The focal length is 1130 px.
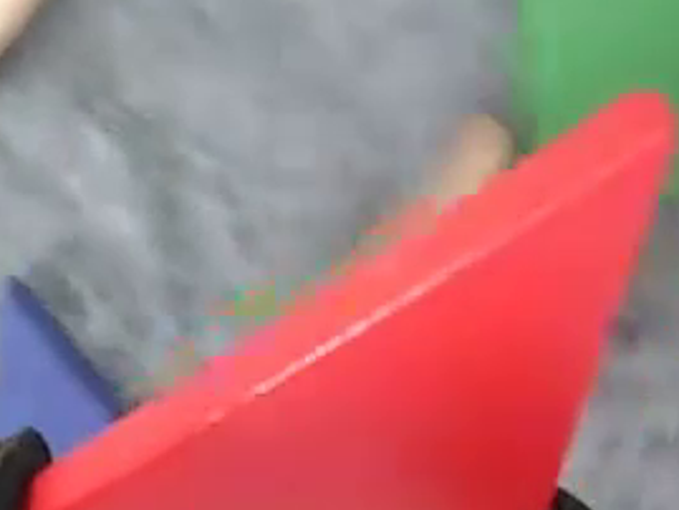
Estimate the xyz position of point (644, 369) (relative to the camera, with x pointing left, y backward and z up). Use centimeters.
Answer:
(-5.2, -19.9, -2.0)

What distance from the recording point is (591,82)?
0.568ft

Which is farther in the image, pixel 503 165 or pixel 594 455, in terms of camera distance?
pixel 594 455

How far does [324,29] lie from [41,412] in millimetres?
77

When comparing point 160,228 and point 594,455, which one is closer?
point 160,228

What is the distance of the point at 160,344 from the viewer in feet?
0.622

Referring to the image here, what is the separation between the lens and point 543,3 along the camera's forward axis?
16.9 centimetres

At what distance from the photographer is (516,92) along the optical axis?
18.2 centimetres

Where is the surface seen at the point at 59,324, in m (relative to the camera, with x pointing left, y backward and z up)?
(0.047, -0.187, -0.012)

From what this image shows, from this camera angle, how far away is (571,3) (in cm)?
16.9

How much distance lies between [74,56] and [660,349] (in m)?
0.108

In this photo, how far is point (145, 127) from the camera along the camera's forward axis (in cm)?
17.8

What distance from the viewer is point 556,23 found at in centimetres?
17.0

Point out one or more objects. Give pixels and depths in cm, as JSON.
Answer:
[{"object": "green square", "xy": [657, 51], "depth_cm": 17.2}]

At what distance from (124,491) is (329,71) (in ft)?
0.292

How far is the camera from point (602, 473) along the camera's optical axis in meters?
0.205
